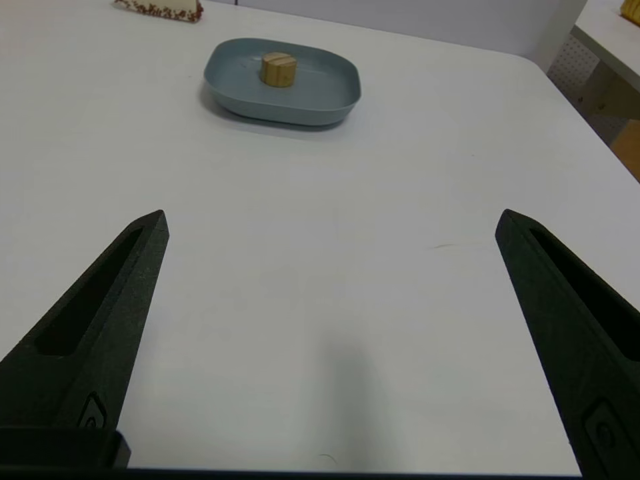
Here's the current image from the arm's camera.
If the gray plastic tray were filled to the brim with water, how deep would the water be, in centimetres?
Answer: roughly 2cm
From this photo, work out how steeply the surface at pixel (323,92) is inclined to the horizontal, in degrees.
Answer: roughly 3°
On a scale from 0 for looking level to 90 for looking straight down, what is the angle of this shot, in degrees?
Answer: roughly 43°
